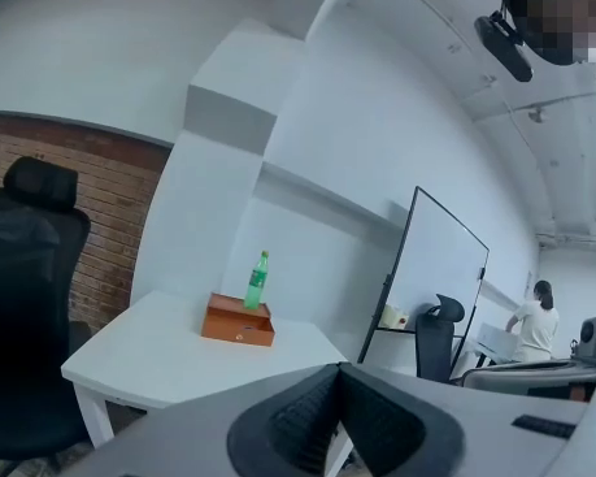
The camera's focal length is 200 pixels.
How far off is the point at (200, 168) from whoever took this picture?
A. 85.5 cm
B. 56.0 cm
A. 85.5 cm
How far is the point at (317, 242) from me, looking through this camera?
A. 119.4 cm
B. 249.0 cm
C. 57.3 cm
A. 119.4 cm
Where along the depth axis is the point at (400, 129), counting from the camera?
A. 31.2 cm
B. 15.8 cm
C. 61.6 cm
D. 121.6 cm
D. 121.6 cm
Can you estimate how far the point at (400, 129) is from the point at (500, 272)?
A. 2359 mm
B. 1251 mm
A. 2359 mm
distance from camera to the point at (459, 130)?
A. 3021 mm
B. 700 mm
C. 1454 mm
C. 1454 mm
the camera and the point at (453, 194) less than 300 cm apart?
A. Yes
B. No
A. Yes
